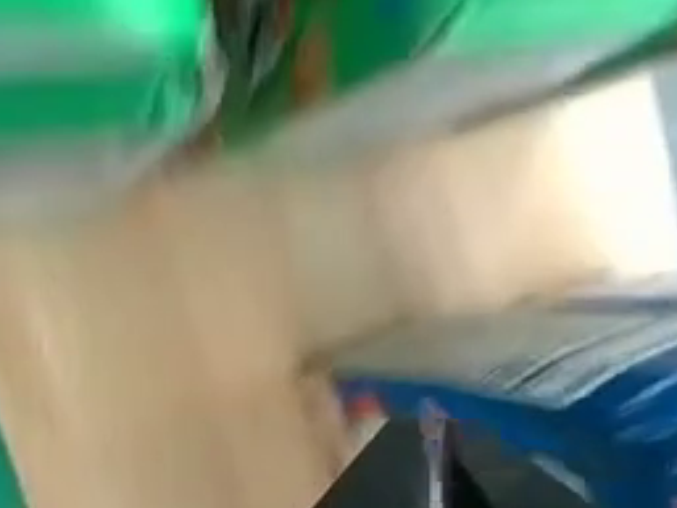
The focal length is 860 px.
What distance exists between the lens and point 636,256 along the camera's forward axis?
0.828 feet

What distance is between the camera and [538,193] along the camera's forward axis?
0.24m

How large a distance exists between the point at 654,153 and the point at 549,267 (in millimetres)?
51

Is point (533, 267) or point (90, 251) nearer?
point (90, 251)

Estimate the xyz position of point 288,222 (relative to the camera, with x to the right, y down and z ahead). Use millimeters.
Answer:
(-12, -7, 210)

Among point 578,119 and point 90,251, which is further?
point 578,119

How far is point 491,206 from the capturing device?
9.15 inches

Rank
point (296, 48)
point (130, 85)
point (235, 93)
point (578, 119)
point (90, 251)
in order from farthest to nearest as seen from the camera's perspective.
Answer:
point (578, 119) → point (90, 251) → point (235, 93) → point (296, 48) → point (130, 85)

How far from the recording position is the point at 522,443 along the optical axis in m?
0.13

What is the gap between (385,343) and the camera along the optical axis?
208mm

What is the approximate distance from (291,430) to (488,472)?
0.410 ft

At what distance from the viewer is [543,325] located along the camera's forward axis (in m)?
0.18

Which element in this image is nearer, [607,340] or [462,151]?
[607,340]

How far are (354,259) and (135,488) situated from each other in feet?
0.25

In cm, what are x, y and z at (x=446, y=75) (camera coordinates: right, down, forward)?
(1.3, -2.2, 10.6)

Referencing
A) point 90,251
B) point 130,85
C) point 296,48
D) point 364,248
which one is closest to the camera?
point 130,85

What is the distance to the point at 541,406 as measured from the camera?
12.1 centimetres

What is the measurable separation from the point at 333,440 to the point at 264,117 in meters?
0.10

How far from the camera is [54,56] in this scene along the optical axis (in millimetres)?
72

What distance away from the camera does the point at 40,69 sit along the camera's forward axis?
7.2 centimetres

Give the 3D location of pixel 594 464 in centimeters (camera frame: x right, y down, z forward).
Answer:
(3.4, 2.8, 11.2)

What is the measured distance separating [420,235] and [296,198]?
0.115 feet

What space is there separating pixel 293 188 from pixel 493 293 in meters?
0.06
